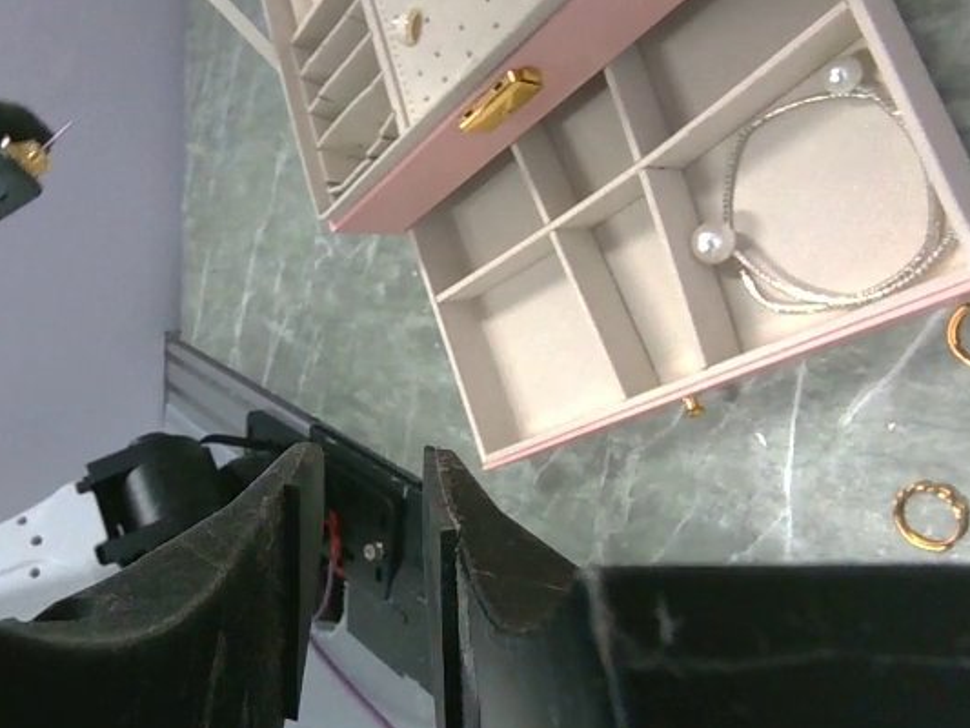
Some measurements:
Prompt: If you read the photo like a line of English text, does the pearl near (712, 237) come before or after the middle?
Response: After

Prompt: If a perception system reported the pearl's side relative to the gripper in the camera view with left and right swapped by a bug, which side would it report, right or left?
Response: Left

